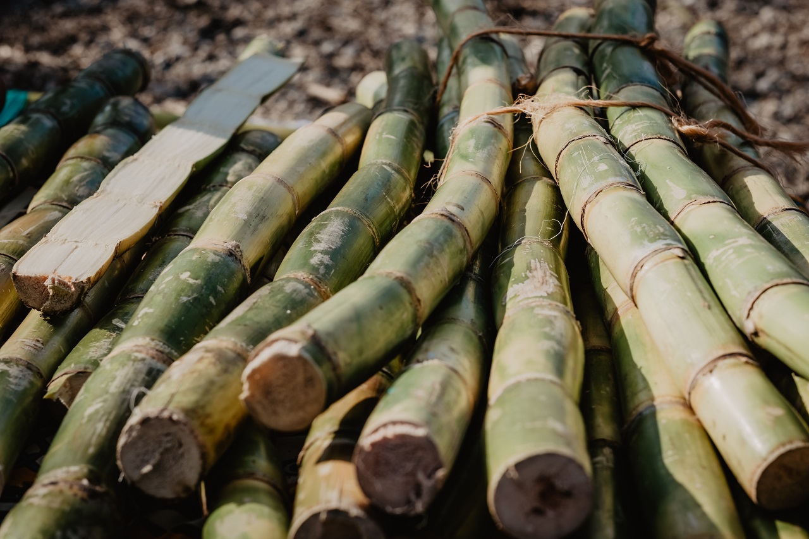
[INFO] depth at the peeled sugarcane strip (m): 0.663
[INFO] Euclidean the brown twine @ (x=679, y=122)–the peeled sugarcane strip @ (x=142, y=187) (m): 0.338
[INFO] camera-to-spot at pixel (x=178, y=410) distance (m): 0.486
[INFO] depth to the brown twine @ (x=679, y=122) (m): 0.675
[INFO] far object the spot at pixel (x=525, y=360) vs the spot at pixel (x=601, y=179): spot at pixel (x=601, y=179)
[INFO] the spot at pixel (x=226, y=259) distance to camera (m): 0.582
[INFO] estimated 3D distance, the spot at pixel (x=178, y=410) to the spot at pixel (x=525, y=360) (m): 0.163
